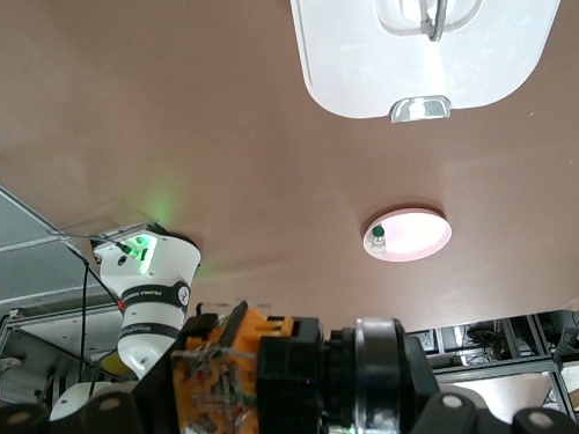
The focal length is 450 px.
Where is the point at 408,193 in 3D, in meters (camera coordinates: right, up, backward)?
(0.220, 0.043, -0.816)

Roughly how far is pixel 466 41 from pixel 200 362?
0.39 metres

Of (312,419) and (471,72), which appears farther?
(471,72)

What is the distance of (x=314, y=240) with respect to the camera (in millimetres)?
942

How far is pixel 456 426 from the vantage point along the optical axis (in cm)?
10.0

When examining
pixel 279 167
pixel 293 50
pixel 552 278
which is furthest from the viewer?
pixel 552 278

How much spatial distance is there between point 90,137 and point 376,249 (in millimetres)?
572

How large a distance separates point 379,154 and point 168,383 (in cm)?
64.7

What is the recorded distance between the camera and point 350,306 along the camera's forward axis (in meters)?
1.20

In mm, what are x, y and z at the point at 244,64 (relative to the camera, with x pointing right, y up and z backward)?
(-59, 205, -599)

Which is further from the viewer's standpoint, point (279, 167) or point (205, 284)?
point (205, 284)

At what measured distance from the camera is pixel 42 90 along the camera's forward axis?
638mm

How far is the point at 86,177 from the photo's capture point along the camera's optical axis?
2.571 ft

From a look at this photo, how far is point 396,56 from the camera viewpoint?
16.15 inches

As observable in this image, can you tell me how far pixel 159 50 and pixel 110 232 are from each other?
1.476 feet

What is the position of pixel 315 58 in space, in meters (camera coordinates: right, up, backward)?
(0.024, 0.148, -0.413)

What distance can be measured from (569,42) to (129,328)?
2.698 feet

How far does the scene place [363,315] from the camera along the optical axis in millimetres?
1248

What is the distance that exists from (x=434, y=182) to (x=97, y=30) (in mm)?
573

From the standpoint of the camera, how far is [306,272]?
1051 millimetres

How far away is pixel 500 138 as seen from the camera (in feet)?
2.30

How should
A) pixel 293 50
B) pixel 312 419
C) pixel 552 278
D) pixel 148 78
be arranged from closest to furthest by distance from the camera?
pixel 312 419 < pixel 293 50 < pixel 148 78 < pixel 552 278

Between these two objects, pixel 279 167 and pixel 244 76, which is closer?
pixel 244 76
